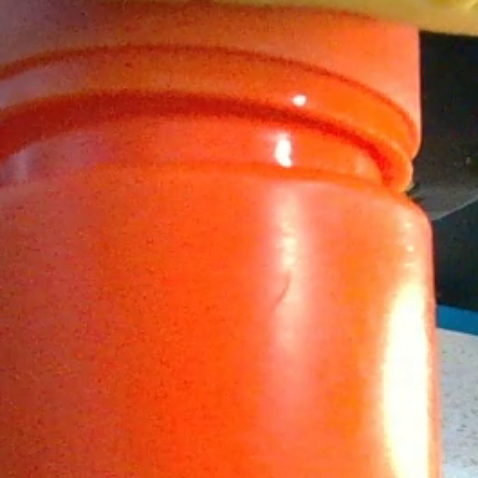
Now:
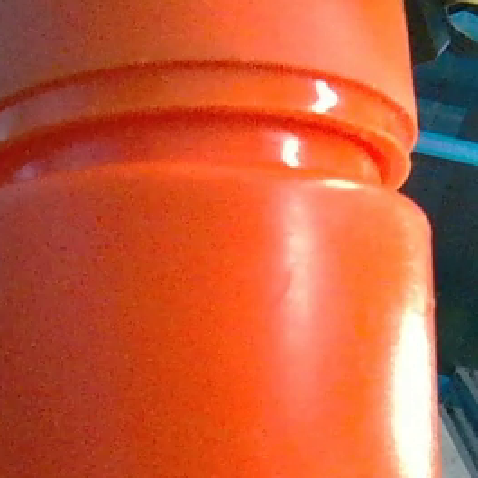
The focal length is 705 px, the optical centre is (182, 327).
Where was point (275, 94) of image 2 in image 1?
moved
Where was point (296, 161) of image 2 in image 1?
moved
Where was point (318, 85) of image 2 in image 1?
moved
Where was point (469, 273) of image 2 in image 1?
out of view
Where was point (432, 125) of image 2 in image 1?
out of view
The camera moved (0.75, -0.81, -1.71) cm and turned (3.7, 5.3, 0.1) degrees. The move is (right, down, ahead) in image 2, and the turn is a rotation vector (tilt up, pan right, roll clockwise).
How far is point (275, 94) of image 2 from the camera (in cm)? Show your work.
Same point in image 1: it moved, so can't triangulate
Depth ~ 5.6 cm
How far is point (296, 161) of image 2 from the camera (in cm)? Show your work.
Same point in image 1: it moved, so can't triangulate
Depth ~ 5.9 cm
